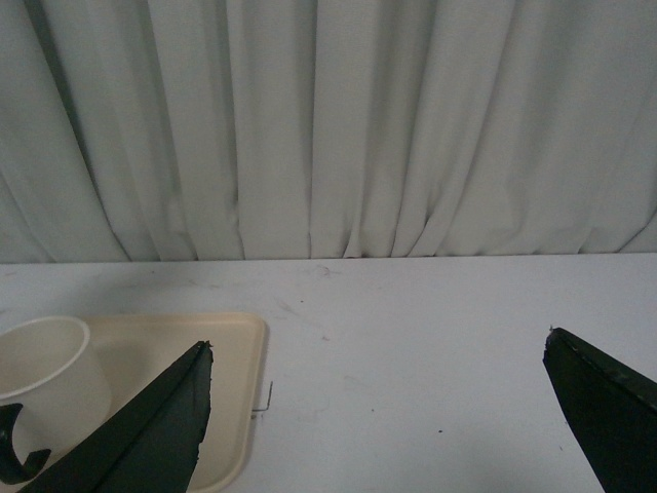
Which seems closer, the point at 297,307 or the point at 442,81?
the point at 442,81

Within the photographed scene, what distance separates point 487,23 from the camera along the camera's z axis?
433 millimetres

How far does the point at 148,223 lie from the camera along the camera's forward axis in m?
0.572

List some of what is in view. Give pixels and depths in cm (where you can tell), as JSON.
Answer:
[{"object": "plate", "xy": [221, 381], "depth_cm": 42.0}, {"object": "mug", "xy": [46, 375]}]

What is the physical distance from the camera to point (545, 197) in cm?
56.5

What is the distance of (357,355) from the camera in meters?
0.453

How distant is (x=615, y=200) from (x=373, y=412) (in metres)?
0.465

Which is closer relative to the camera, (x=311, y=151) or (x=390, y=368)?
(x=390, y=368)

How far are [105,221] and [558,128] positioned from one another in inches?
24.45

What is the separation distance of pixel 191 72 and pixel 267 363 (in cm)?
33.5

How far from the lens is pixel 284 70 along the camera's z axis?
0.462 metres

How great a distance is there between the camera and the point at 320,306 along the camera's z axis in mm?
530

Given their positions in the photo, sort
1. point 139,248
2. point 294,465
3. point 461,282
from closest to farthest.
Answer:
1. point 294,465
2. point 461,282
3. point 139,248

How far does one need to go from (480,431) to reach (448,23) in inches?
16.28

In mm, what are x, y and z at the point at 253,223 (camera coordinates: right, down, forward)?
(-107, -40, 579)

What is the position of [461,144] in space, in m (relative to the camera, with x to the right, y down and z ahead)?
(0.166, -0.134, 0.510)

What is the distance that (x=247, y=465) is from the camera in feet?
1.122

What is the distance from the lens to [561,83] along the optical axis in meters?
0.483
